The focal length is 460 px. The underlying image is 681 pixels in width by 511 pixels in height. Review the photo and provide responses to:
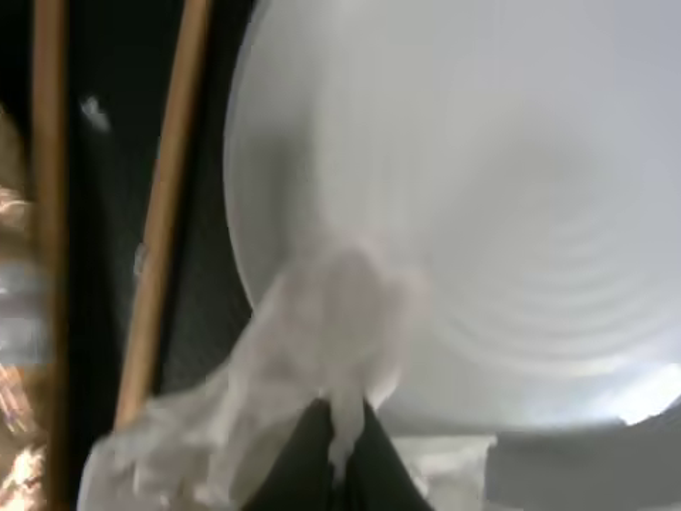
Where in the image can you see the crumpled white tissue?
[301,371]

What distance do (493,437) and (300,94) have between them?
11.6 centimetres

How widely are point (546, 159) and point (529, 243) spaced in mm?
24

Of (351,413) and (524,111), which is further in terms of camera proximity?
(524,111)

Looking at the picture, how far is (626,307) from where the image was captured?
0.438 feet

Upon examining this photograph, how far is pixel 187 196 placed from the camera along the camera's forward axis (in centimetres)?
14.2

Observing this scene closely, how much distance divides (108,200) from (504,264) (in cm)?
12.3

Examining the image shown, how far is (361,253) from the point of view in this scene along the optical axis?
13.6 cm

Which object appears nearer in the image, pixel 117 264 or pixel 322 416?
pixel 322 416

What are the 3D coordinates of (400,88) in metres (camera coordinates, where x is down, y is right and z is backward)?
(-0.046, 0.017, -0.128)

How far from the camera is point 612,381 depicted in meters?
0.136

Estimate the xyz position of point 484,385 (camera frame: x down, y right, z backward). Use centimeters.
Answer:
(4.0, 4.4, -14.1)

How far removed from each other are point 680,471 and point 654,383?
0.024 meters

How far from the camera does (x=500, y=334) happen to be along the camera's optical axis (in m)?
0.138

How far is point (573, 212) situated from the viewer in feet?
0.431

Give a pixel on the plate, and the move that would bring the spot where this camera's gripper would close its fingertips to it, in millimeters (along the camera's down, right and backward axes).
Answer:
(527,186), offset (-54, 54, -36)

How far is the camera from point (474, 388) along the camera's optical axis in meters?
0.141

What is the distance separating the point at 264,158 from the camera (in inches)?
5.11
